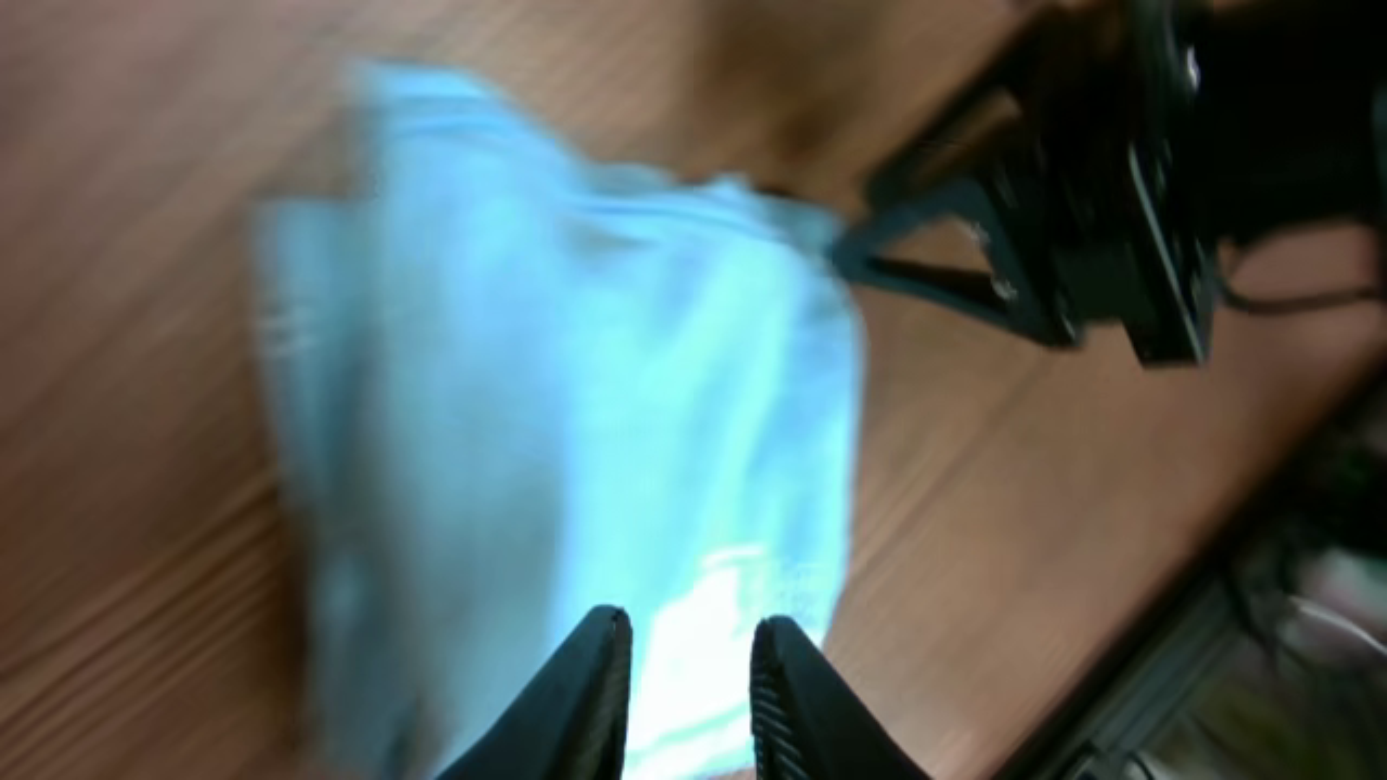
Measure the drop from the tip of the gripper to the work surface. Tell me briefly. The fingertips are 17.2 centimeters off the work surface.
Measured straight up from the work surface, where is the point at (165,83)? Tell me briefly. Measured up from the work surface, the point at (165,83) is at 0.0 centimeters.
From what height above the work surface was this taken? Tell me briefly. The lens's height over the work surface is 25.3 centimeters.
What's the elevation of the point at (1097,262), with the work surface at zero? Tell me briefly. Measured up from the work surface, the point at (1097,262) is at 12.7 centimeters.
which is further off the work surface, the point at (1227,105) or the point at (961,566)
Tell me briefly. Of the point at (1227,105) and the point at (961,566), the point at (1227,105) is higher.
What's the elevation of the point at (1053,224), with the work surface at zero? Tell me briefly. Measured up from the work surface, the point at (1053,224) is at 11.9 centimeters.
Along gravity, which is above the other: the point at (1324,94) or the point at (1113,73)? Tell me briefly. Of the point at (1324,94) and the point at (1113,73), the point at (1324,94) is higher.
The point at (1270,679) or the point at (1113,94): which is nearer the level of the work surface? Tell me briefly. The one that's lower is the point at (1270,679).
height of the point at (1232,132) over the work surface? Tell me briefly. Measured up from the work surface, the point at (1232,132) is at 14.5 centimeters.
